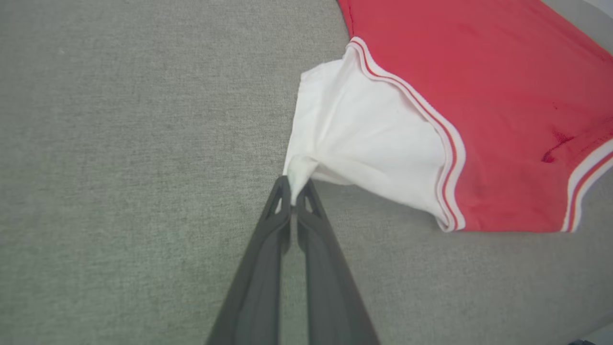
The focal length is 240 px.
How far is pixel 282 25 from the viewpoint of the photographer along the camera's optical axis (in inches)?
7.80

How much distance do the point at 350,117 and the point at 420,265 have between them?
10.3 centimetres

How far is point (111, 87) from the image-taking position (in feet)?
0.498

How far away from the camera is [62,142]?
13.3 cm

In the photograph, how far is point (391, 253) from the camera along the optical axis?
14.1cm

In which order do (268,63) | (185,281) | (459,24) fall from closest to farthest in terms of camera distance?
(185,281), (268,63), (459,24)

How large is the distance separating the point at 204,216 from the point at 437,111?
0.183 m

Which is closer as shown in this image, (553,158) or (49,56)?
(49,56)

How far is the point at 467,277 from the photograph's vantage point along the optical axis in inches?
5.68

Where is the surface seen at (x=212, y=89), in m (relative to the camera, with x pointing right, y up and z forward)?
(-0.064, 0.052, 0.161)

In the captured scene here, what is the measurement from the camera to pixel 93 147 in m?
0.135

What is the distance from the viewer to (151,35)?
176 mm

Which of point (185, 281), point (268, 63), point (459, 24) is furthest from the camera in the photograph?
point (459, 24)

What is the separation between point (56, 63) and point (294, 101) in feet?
0.565

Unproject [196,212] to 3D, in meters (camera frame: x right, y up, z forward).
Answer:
(-0.061, -0.027, 0.130)

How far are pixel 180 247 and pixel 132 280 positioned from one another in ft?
0.088

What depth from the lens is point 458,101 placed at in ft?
0.642

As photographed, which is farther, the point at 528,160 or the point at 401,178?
the point at 528,160

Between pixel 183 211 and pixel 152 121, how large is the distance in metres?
0.063

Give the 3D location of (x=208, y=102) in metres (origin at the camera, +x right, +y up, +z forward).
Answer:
(-0.066, 0.042, 0.156)

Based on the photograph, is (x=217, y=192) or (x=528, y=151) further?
(x=528, y=151)

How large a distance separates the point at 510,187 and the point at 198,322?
22.6 cm

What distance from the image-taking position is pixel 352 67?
18.1 centimetres
